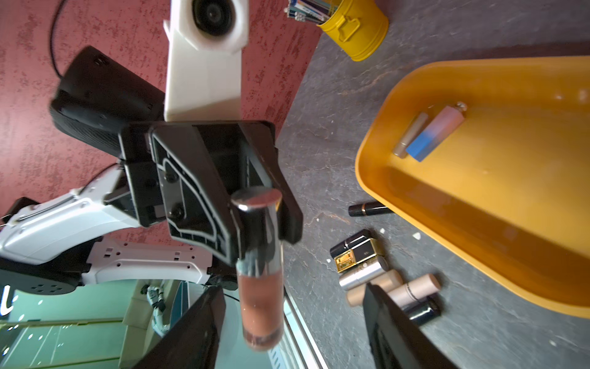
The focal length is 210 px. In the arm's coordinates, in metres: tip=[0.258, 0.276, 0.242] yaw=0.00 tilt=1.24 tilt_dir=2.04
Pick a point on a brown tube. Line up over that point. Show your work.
Brown tube: at (390, 281)
Going straight down, the gripper lands at: (470, 309)
Offset right in the picture ≈ -0.072 m
Offset up in the picture ≈ 0.030 m
Picture right, in the arm's axes = (cos(yaw), sin(yaw)) = (cos(0.00), sin(0.00)) = (1.000, 0.000)
Picture up, in the arm's axes = (-sin(yaw), cos(yaw)) = (0.000, 1.000)
Move = offset right * picture right + offset up * picture up = -0.072 * (1.000, 0.000) + 0.030 * (0.000, 1.000) = (-0.072, 0.030) m
Goal = tip + move = (0.258, 0.276) + (-0.072, 0.030) = (0.186, 0.306) m
Distance to move = sqrt((-0.072)^2 + 0.030^2) = 0.078 m
Already lined up (within 0.02 m)? 0.078 >= 0.02, so no
